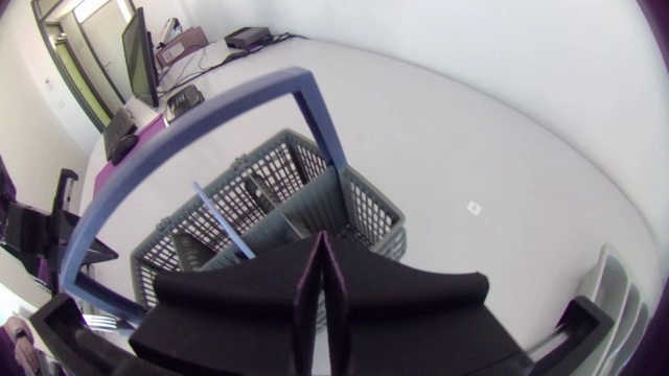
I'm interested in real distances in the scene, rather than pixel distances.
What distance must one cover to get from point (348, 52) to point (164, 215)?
591mm

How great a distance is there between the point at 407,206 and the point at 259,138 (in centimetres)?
28.5

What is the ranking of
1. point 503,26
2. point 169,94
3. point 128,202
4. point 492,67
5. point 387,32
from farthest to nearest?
point 169,94, point 387,32, point 128,202, point 492,67, point 503,26

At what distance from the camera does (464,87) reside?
1.346 feet

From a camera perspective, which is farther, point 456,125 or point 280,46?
point 280,46

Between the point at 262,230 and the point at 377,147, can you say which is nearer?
the point at 262,230

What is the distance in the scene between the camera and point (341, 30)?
60.3 centimetres

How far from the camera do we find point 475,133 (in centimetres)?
33.1

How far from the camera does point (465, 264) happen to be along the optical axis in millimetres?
220

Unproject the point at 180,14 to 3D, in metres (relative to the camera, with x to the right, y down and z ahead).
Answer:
(-1.551, -1.739, 1.748)

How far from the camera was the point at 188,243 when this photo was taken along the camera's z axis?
190 millimetres

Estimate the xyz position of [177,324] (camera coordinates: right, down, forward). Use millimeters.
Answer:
(-29, 29, 33)

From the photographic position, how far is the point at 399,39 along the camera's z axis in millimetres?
480

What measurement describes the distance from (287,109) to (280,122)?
0.042 m

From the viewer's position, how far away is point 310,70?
0.557 metres

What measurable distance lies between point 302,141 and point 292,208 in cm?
6.5

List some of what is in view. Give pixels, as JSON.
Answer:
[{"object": "basket", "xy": [282, 204]}]

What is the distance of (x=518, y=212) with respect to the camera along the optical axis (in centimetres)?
23.5
